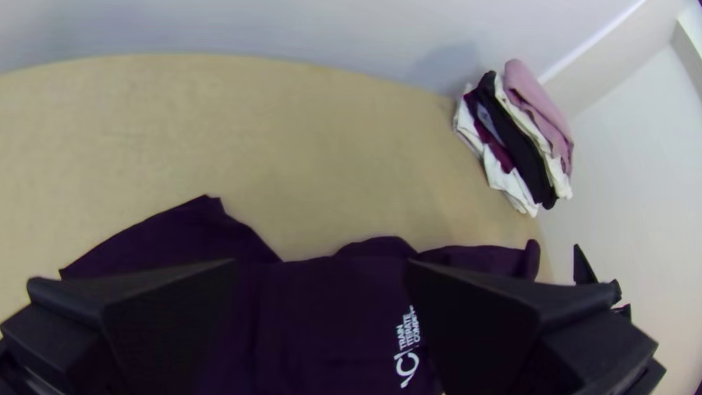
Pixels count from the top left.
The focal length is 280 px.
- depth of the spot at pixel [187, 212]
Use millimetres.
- 245 millimetres
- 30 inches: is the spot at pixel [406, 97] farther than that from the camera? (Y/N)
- N
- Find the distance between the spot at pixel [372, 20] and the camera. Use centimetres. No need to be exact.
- 47 centimetres
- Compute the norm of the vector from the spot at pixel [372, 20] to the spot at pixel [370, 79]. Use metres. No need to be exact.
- 0.12 metres
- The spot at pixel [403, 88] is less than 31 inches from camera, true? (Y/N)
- Y
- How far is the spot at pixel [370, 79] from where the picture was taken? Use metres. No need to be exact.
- 0.50 metres
